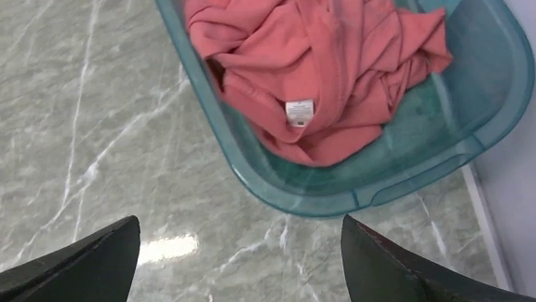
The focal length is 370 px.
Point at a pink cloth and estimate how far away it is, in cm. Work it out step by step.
Pixel: (296, 30)
Endpoints: (211, 63), (449, 63)
Apparent span = 449 − 211 = 238 px
Physical span ≈ 22.3 cm
Depth = focal length × physical span / apparent span = 370 × 22.3 / 238 = 34.7 cm
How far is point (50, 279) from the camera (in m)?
0.086
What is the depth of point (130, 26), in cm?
42.2
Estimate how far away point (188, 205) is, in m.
0.373
